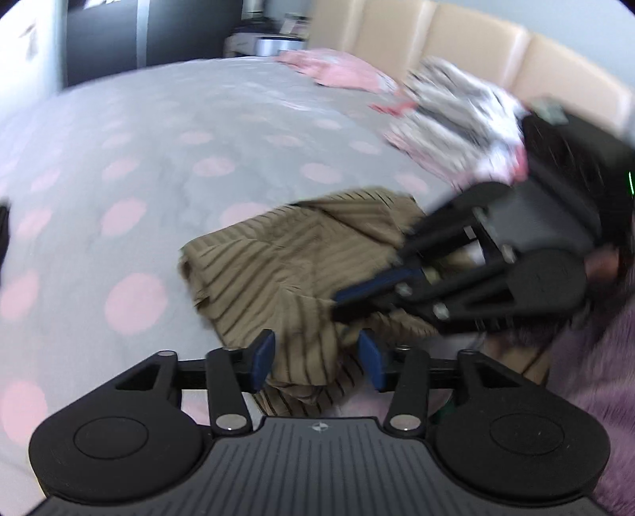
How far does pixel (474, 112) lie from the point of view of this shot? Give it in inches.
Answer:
roughly 17.9 inches
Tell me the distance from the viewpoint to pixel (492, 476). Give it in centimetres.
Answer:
roughly 3.5 centimetres
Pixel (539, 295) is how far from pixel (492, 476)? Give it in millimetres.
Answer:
roughly 100 millimetres
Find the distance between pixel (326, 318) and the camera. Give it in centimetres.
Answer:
roughly 18.7 centimetres
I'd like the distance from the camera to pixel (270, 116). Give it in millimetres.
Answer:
roughly 622 millimetres
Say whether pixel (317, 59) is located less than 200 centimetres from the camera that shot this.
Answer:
yes
